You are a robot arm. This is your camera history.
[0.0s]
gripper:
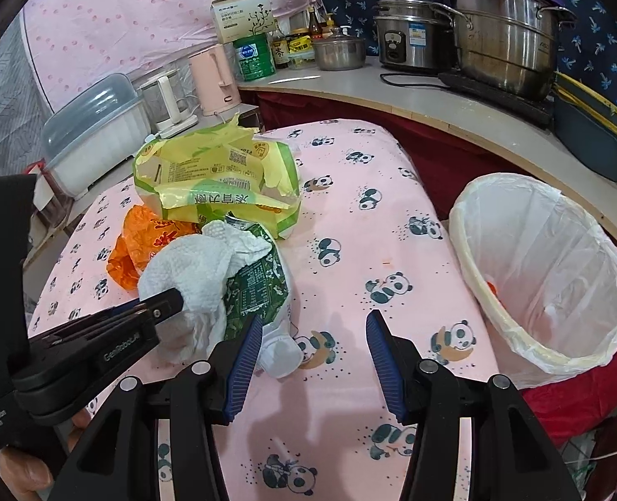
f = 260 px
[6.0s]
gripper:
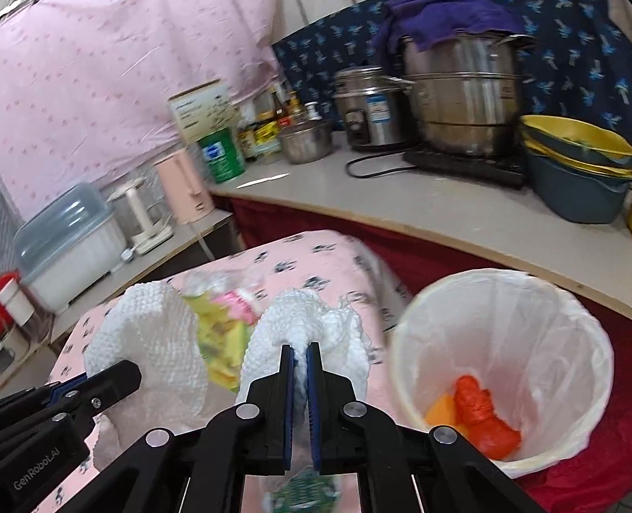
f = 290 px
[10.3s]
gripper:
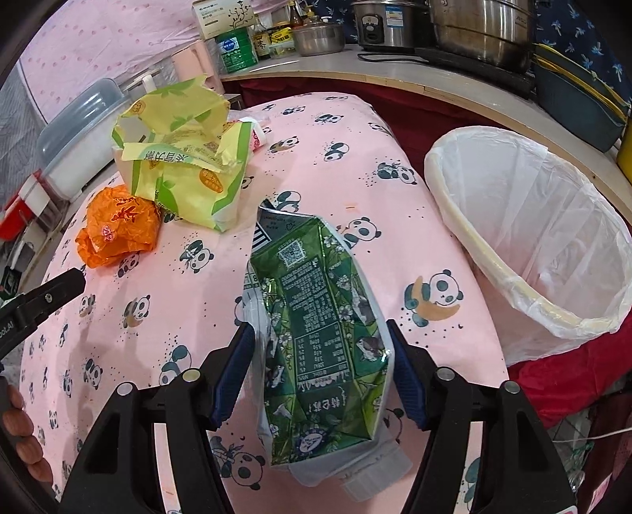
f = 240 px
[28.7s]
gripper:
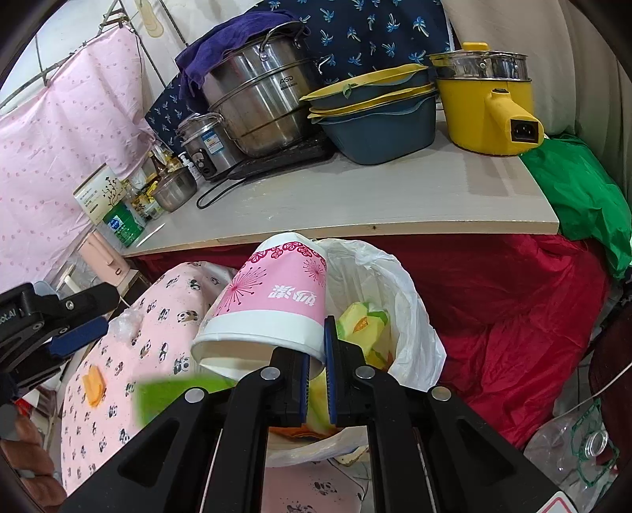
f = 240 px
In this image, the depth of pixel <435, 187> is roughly 26.8 cm.
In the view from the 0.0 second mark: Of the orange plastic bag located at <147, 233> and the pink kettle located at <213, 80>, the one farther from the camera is the pink kettle.
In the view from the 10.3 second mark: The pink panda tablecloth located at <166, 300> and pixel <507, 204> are 41.2 cm apart.
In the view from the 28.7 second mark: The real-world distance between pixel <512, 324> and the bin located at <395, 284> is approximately 46.8 cm.
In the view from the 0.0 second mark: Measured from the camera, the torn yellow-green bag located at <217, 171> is 21.2 cm away.
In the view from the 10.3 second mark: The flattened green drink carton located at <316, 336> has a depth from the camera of 10.6 cm.
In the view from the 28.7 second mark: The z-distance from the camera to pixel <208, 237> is 43.5 cm.
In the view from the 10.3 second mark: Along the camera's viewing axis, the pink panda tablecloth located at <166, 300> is 16.0 cm out.
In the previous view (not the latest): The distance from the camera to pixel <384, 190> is 17.8 cm.
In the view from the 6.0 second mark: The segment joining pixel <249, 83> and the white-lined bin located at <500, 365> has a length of 136.1 cm.
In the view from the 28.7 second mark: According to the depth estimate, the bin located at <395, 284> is 20.6 cm from the camera.
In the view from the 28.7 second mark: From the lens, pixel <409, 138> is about 33.0 cm away.
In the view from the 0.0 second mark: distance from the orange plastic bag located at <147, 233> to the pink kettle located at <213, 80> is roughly 71.1 cm
